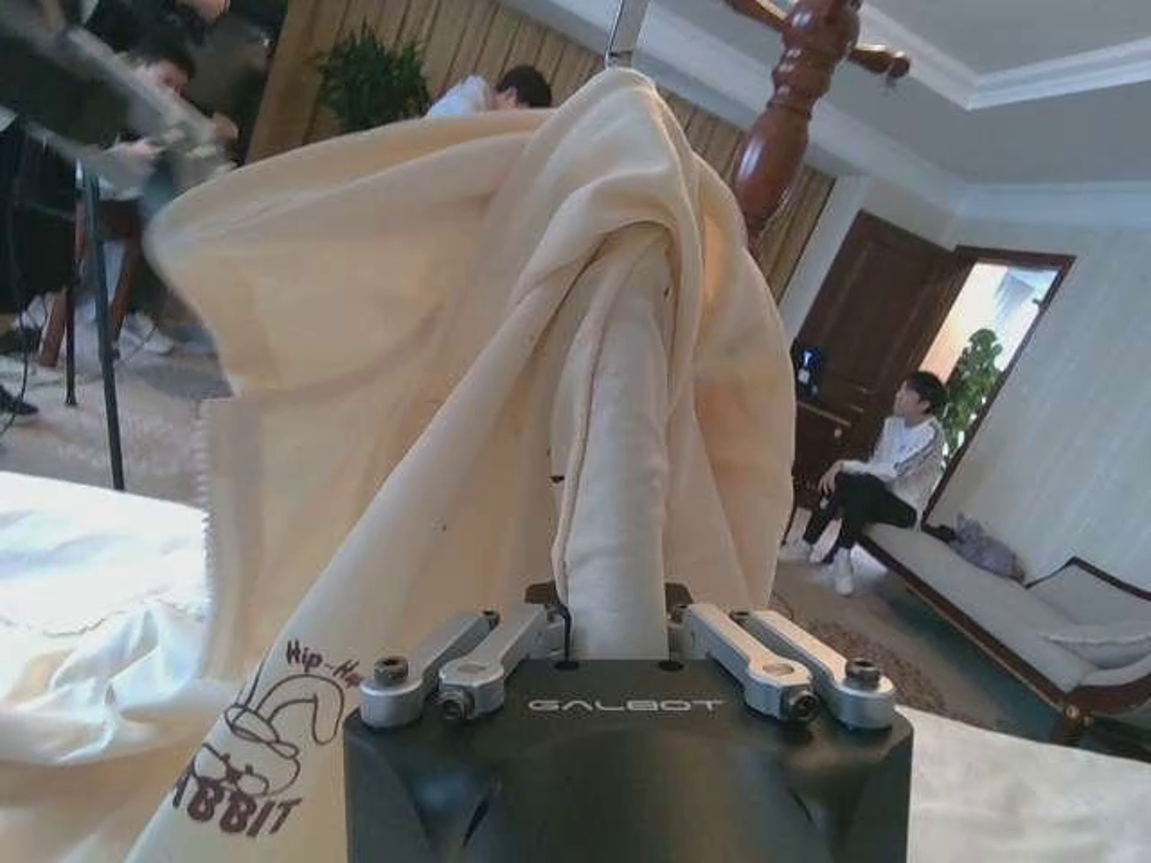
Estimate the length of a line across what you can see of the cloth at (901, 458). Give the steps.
Actual span ≈ 41.3 cm
Opposite edges: (886, 482), (929, 418)
Apparent span = sqrt((929 - 886)^2 + (482 - 418)^2) = 77 px
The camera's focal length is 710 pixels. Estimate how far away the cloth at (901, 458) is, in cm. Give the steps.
Depth = focal length * actual span / apparent span = 710 * 41.3 / 77 = 380.8 cm
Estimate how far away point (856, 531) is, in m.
3.739
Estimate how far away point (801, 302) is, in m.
4.787
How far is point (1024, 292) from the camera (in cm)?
419.3
